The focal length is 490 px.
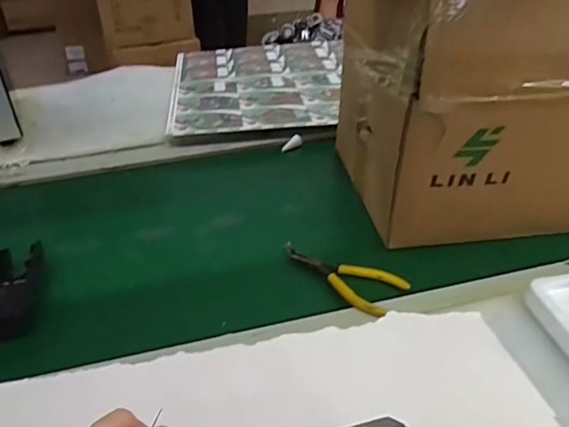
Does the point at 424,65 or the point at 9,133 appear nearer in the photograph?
the point at 424,65

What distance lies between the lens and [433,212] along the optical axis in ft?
1.499

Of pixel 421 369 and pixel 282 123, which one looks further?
pixel 282 123

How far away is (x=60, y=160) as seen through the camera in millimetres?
617

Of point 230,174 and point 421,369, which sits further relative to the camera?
point 230,174

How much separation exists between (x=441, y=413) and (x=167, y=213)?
0.341m

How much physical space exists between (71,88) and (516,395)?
68.7 centimetres

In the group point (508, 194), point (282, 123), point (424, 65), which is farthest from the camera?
point (282, 123)

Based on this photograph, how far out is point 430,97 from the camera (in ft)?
1.265

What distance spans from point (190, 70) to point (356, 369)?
2.154 ft

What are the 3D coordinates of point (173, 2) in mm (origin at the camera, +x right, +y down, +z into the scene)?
(-445, -846, 1962)

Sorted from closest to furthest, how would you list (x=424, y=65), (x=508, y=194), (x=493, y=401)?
(x=493, y=401), (x=424, y=65), (x=508, y=194)

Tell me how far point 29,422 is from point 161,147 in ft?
1.261

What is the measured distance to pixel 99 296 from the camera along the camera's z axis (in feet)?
1.429

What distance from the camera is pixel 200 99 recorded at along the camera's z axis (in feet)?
2.430

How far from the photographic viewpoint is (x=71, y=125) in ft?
2.152

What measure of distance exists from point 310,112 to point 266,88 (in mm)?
121

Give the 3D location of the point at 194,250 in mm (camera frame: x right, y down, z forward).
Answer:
(-91, 37, 493)

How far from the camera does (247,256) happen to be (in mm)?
484

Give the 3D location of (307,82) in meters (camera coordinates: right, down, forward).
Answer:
(0.036, -0.210, 0.792)

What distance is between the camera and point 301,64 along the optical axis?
87.0 centimetres

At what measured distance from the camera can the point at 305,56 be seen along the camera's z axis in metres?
0.913

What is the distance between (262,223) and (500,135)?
0.245 m
